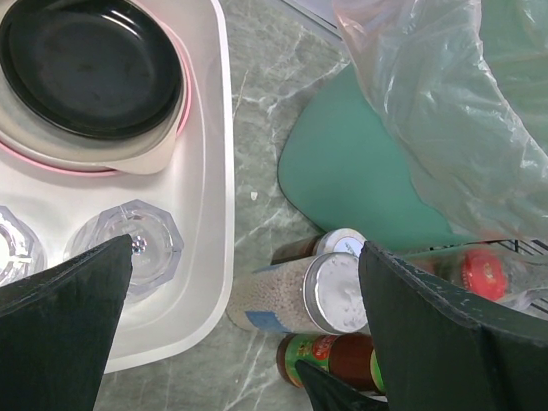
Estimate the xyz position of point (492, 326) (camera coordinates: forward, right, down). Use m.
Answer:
(0.071, 0.039, 0.022)

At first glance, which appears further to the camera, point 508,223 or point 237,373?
point 237,373

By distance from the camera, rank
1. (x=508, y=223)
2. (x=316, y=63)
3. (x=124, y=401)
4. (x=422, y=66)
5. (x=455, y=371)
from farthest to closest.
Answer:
(x=316, y=63) → (x=124, y=401) → (x=508, y=223) → (x=422, y=66) → (x=455, y=371)

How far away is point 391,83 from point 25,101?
0.28 meters

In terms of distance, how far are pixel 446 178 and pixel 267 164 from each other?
21.4cm

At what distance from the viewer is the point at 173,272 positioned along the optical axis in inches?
10.97

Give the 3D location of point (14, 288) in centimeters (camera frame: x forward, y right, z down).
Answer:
(9.2, -6.3, 2.0)

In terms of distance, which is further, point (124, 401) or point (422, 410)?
point (124, 401)

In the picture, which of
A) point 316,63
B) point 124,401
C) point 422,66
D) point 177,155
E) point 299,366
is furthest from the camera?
point 316,63

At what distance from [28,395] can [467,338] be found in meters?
0.09

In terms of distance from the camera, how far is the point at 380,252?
0.418 ft

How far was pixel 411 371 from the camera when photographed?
9.7cm

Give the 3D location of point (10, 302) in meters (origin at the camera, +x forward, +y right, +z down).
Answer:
(0.083, -0.057, 0.021)

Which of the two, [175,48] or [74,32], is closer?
[74,32]

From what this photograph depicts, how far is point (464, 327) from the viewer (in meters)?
0.07

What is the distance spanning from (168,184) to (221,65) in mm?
124

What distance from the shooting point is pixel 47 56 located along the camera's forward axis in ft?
1.05

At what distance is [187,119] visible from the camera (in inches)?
15.40

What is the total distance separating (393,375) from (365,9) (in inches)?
12.66

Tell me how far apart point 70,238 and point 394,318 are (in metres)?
0.29

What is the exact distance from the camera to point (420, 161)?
0.972ft

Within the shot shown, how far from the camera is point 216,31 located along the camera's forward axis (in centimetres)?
36.7

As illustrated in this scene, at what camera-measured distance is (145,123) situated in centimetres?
35.1
